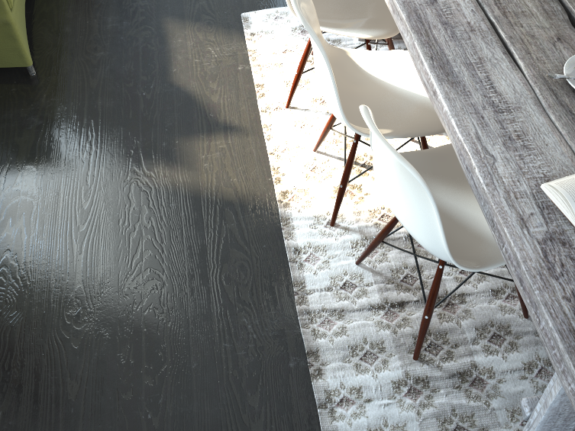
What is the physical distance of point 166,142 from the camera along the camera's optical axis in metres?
2.73

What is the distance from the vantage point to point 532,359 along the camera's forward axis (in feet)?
6.77

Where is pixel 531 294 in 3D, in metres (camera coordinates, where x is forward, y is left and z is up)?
(1.31, -0.46, -0.15)

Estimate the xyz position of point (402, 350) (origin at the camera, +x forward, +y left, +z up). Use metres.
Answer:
(2.09, -0.35, -0.41)

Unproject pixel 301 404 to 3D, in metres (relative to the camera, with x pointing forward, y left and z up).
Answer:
(1.98, -0.04, -0.55)

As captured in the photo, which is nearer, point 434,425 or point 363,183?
point 434,425

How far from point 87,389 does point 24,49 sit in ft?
5.45

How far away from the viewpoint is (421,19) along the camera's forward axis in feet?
6.17

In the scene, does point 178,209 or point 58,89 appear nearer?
point 178,209

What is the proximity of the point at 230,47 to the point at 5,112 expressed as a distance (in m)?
1.05

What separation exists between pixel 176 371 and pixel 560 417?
3.49ft

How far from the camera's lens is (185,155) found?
2676 millimetres

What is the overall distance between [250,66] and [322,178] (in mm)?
775

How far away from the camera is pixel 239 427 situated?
1.94m

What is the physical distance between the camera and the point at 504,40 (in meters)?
1.82

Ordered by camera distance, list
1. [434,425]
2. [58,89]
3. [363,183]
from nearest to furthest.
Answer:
[434,425] → [363,183] → [58,89]

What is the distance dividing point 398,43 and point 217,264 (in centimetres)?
145

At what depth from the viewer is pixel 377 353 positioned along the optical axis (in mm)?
2080

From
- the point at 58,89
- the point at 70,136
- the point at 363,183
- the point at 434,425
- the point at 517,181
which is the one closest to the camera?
the point at 517,181

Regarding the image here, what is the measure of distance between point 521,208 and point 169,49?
7.05ft

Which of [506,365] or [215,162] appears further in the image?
[215,162]

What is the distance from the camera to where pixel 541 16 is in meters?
1.88

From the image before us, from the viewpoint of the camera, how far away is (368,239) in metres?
2.37
